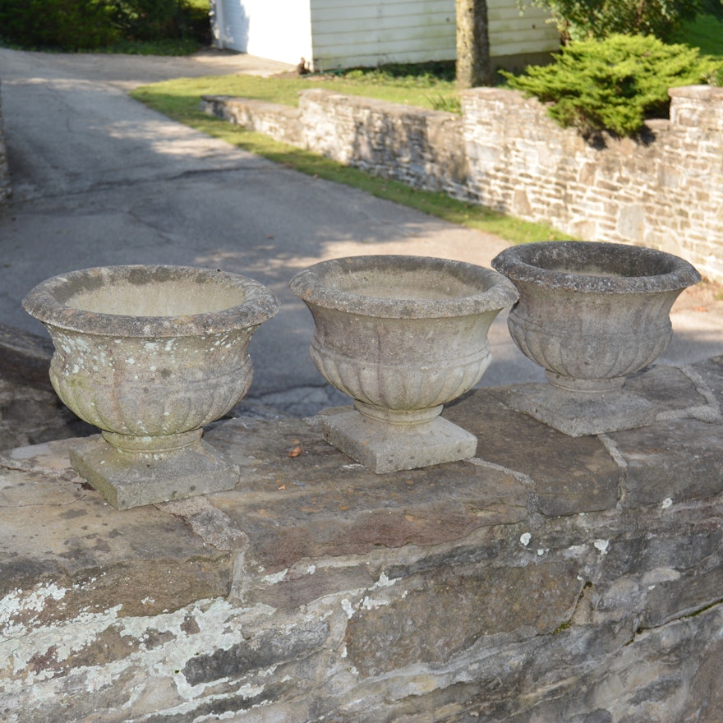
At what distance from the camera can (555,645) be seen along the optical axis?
3211mm

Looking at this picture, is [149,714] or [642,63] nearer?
[149,714]

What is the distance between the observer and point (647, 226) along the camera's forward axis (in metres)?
9.51

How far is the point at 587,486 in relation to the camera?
308cm

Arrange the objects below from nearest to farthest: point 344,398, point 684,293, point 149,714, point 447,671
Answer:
point 149,714
point 447,671
point 344,398
point 684,293

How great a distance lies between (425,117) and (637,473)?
31.9 ft

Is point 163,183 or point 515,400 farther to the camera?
point 163,183

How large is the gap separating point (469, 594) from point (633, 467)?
2.38 feet

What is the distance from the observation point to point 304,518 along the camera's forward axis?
2.72m

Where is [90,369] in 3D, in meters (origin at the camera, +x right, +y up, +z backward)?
(-0.76, -0.02, -2.62)

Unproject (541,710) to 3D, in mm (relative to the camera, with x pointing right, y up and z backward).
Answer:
(629, -1216, -3258)

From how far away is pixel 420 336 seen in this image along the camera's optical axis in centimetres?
285

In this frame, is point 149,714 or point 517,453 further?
point 517,453

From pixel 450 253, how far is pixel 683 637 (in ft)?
22.1

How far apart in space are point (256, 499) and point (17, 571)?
74 cm

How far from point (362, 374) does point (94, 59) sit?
20.4 metres

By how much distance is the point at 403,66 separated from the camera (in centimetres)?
1917

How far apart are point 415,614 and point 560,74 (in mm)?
8004

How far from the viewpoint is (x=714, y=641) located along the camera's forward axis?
3.66 m

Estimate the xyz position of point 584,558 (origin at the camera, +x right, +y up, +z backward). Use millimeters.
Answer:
(755, -666, -3164)

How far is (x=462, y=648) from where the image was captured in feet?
9.87

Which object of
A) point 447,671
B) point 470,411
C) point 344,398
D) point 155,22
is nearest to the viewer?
point 447,671

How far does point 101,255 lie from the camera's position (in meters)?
9.54
